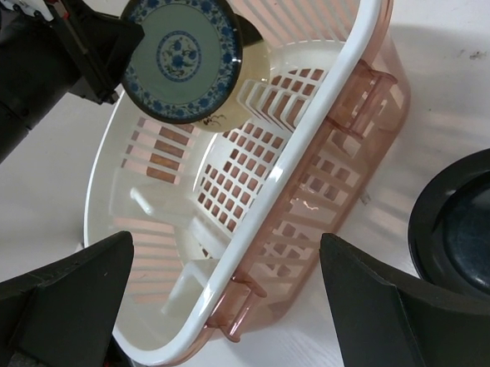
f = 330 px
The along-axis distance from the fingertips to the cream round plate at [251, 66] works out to 348 mm.
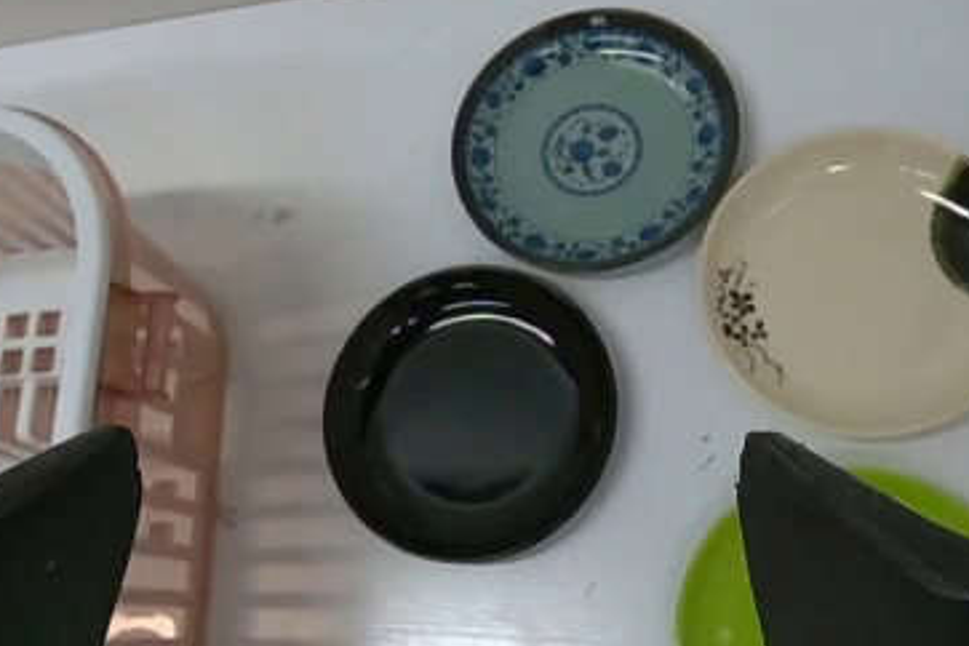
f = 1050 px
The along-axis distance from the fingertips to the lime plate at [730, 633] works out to 112 mm.
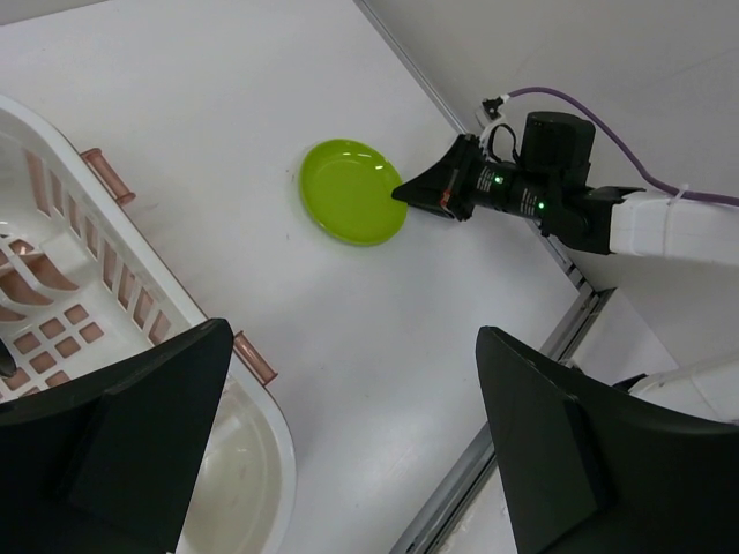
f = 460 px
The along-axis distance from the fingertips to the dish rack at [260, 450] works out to 33 mm.
